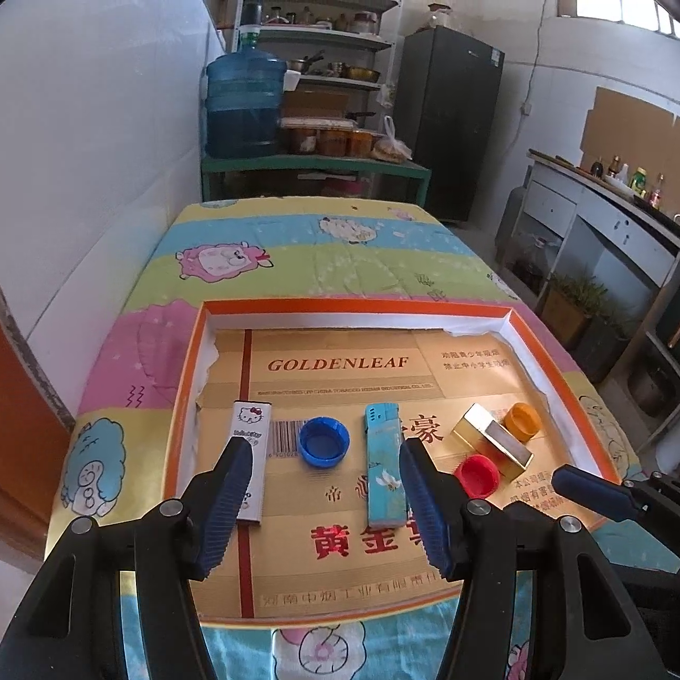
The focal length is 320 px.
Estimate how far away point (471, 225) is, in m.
2.237
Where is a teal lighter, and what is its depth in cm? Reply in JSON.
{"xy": [387, 501], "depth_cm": 16.7}
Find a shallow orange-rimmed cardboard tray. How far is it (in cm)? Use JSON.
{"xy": [306, 356], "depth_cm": 26.0}
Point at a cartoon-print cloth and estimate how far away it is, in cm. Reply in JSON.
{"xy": [294, 245], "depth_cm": 41.2}
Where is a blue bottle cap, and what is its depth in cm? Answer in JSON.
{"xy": [323, 437], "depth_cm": 20.1}
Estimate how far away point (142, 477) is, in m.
0.168
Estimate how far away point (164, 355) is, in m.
0.245
